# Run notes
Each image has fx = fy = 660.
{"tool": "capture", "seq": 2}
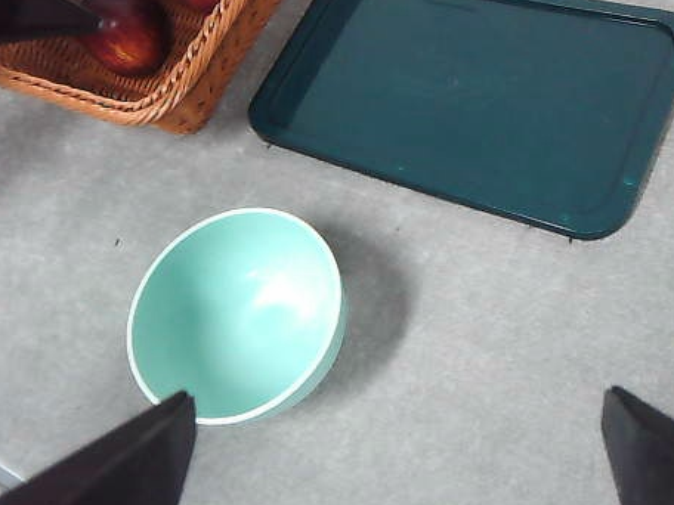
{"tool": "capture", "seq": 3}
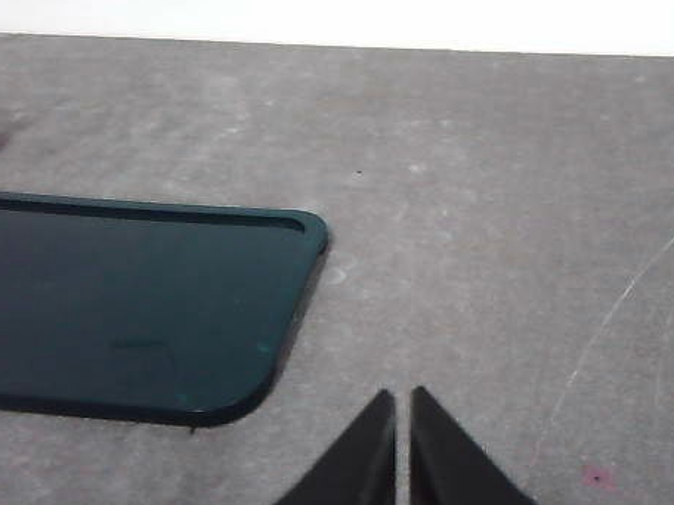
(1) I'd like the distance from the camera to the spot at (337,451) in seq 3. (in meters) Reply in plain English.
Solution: That's 0.097 metres.
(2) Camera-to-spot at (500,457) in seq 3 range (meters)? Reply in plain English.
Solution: Looks like 0.254 metres.
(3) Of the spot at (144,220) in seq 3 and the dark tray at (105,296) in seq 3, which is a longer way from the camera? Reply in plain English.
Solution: Probably the spot at (144,220) in seq 3.
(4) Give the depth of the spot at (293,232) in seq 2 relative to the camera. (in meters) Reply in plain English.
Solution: Roughly 0.377 metres.
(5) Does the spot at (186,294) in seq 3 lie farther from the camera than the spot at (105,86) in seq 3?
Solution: No
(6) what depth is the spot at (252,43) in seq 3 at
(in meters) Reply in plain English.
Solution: It's roughly 0.732 metres from the lens.
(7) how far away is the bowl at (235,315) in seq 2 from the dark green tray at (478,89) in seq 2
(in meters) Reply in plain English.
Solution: I'd say 0.211 metres.
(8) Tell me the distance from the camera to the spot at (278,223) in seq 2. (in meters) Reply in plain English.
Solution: Its depth is about 0.379 metres.
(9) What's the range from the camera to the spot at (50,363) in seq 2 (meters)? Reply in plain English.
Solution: That's 0.446 metres.
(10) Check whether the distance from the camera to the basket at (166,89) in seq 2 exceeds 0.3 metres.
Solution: Yes
